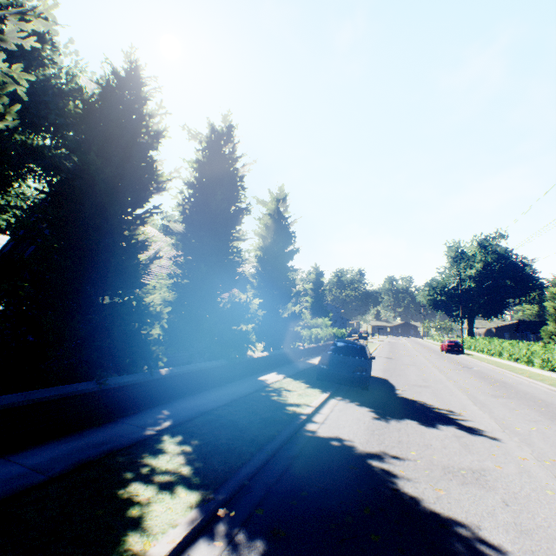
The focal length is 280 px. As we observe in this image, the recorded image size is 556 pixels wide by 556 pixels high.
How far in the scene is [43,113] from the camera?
9539 millimetres

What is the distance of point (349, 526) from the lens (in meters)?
3.18

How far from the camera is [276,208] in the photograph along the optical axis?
55.6ft

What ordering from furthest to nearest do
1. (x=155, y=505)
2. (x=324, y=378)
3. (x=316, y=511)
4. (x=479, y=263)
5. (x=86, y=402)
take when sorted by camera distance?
1. (x=479, y=263)
2. (x=324, y=378)
3. (x=86, y=402)
4. (x=316, y=511)
5. (x=155, y=505)

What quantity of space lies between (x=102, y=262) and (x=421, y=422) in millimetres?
8792

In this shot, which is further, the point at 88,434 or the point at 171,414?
the point at 171,414

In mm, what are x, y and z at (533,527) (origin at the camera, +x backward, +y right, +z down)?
(-3350, 3083, 3009)

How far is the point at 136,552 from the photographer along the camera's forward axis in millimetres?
2516

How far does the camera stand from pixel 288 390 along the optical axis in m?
8.99

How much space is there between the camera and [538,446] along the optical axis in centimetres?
595

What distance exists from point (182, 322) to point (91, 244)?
12.7 feet

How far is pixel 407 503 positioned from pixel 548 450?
4458 mm

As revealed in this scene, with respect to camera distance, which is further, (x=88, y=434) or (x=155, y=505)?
(x=88, y=434)

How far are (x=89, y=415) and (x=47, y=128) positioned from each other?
1124 centimetres

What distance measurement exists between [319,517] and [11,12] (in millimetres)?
9624

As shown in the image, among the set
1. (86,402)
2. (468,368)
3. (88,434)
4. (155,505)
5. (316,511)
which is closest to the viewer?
(155,505)

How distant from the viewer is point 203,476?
3.79 metres

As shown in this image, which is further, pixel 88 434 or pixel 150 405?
pixel 150 405

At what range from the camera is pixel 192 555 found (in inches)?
105

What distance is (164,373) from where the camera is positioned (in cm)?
705

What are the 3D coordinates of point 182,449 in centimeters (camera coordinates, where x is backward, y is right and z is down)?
(-452, -155, 279)

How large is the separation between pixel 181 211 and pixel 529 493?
10756mm

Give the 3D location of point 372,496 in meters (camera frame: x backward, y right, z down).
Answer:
(-3.77, 1.28, 2.97)
